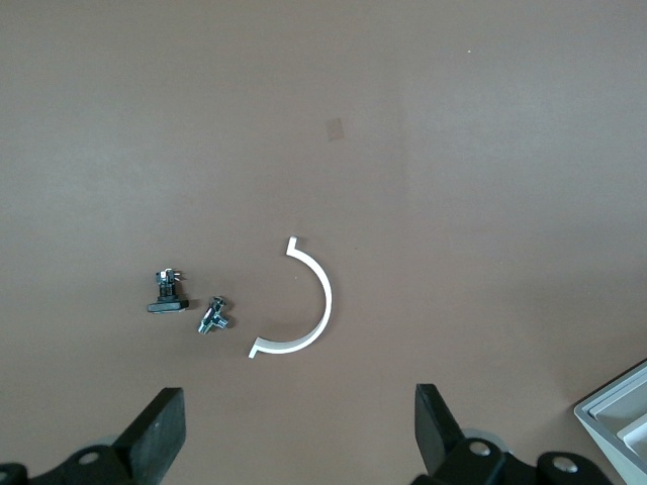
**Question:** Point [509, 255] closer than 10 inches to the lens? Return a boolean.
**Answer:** False

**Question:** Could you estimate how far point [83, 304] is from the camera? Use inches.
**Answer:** Approx. 23.8 inches.

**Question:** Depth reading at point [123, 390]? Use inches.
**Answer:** Approx. 24.6 inches.

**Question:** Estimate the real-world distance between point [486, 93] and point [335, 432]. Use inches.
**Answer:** Approx. 22.1 inches.

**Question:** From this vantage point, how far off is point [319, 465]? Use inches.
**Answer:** Approx. 24.9 inches.

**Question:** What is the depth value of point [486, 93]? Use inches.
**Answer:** Approx. 21.5 inches.

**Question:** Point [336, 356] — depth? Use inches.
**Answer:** Approx. 23.9 inches.

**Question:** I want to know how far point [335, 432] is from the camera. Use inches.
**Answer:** Approx. 24.6 inches.

